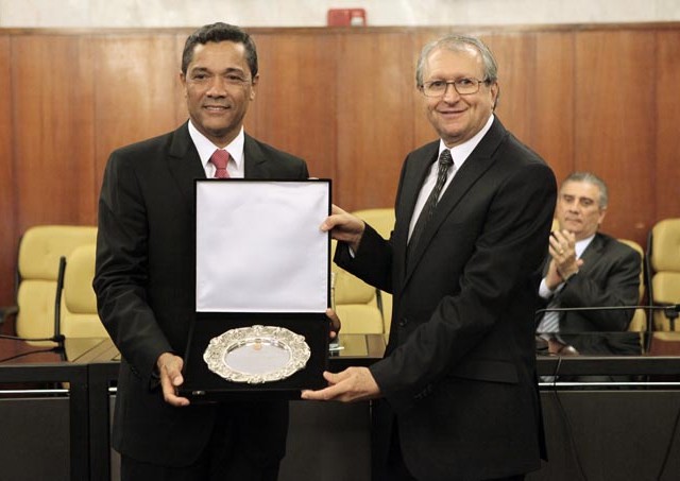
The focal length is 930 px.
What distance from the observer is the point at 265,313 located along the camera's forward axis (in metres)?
2.23

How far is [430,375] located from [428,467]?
223 millimetres

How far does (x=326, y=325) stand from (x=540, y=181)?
0.61 meters

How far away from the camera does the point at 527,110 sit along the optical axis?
20.1ft

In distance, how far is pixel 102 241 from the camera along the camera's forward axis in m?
2.19

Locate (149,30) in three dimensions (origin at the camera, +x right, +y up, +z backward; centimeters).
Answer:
(-125, 138, -609)

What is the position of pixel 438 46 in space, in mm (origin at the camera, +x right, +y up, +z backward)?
(231, 458, -2182)

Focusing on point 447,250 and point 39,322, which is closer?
point 447,250

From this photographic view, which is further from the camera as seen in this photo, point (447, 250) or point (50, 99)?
point (50, 99)

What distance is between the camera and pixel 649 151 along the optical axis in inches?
242

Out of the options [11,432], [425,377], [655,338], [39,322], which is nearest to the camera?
[425,377]

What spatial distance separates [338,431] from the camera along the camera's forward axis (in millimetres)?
2904

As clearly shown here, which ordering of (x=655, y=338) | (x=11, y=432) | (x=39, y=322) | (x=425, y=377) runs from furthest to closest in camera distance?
(x=39, y=322) > (x=655, y=338) > (x=11, y=432) > (x=425, y=377)

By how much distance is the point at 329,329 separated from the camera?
2.24m

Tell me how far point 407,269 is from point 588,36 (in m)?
4.41

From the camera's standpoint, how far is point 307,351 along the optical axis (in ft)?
7.02

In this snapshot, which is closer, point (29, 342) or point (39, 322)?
point (29, 342)

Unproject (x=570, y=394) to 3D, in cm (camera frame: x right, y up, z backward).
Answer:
(71, -47, -285)

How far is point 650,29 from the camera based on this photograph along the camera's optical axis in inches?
240

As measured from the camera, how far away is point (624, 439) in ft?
9.34

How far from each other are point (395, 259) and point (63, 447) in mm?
1221

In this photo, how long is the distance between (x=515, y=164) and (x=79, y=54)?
4638mm

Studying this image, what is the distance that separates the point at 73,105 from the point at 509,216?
15.3ft
